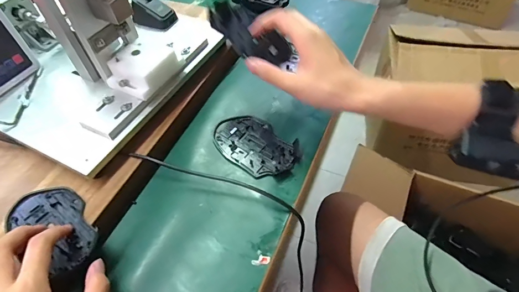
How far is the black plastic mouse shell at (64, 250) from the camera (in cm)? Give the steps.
Opposite edges: (21, 197), (84, 262)
Real size: about 9.4 cm
Apparent size = sqrt((84 - 21)^2 + (262 - 197)^2) = 91 px
Focal length: about 330 px
Distance from the camera = focal length * real size / apparent size = 330 * 9.4 / 91 = 34.1 cm
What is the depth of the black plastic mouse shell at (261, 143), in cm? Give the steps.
Opposite edges: (217, 124), (293, 166)
Real size: about 11.2 cm
Apparent size = sqrt((293 - 217)^2 + (166 - 124)^2) = 87 px
Distance from the camera = focal length * real size / apparent size = 330 * 11.2 / 87 = 42.5 cm
